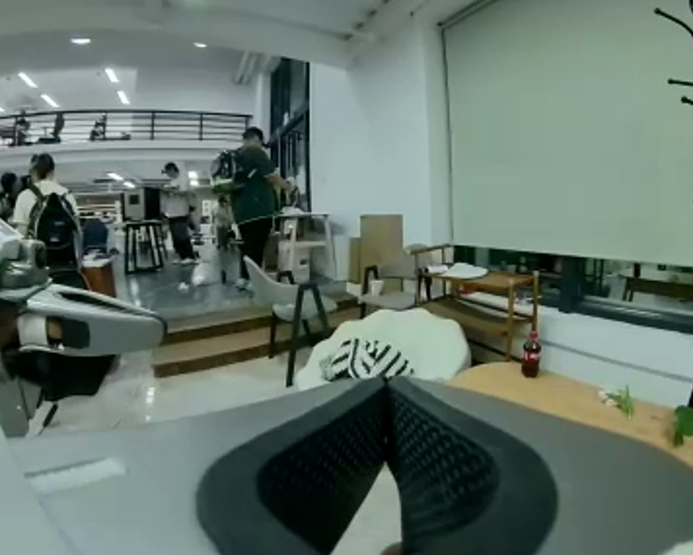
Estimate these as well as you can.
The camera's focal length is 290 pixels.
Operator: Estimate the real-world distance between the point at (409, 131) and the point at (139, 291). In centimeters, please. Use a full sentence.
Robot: The point at (139, 291) lies at a distance from the point at (409, 131) of about 320.0 centimeters.
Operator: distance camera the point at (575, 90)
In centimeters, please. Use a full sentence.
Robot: The point at (575, 90) is at a depth of 108.7 centimeters.
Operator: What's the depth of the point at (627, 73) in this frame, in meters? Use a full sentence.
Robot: The point at (627, 73) lies at roughly 0.822 meters from the camera.
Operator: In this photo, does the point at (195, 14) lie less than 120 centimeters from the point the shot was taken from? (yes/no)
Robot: no
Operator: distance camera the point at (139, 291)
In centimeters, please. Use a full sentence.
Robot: From where the picture was taken, the point at (139, 291) is about 300.2 centimeters away.
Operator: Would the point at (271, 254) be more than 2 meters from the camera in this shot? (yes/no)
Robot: yes
